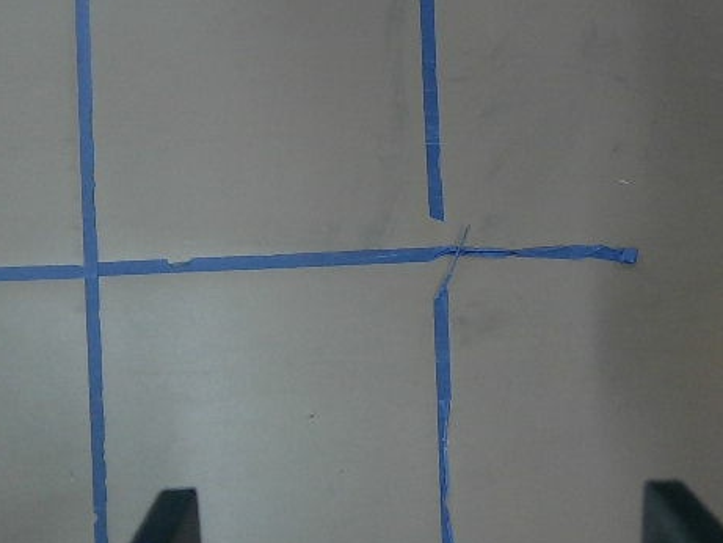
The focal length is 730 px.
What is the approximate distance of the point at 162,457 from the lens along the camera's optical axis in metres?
0.521

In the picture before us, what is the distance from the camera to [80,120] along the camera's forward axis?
509mm

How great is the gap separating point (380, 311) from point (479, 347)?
0.073 meters

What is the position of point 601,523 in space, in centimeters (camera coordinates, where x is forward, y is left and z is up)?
(51.3, -16.6, -17.5)

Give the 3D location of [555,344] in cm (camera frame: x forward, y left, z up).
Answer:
(50.7, -13.4, -5.0)

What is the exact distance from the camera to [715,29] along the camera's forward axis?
49.0 centimetres

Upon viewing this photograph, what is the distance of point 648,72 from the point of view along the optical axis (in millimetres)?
494

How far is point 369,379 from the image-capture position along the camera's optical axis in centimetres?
51.3

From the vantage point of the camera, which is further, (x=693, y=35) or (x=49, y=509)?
(x=49, y=509)

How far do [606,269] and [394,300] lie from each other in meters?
0.147

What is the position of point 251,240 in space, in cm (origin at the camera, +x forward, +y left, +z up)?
(51.0, 7.7, 2.2)

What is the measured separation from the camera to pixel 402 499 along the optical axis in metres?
0.517

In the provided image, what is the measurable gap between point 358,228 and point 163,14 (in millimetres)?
202

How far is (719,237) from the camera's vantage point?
0.499 meters

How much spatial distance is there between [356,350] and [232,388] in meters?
0.091

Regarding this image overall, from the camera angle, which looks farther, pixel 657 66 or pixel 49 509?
pixel 49 509

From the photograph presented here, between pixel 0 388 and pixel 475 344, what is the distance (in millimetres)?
338

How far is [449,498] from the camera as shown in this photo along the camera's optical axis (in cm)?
51.6

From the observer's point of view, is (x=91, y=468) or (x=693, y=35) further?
(x=91, y=468)

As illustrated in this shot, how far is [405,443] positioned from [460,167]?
19.6cm

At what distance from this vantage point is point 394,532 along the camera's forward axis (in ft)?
1.702
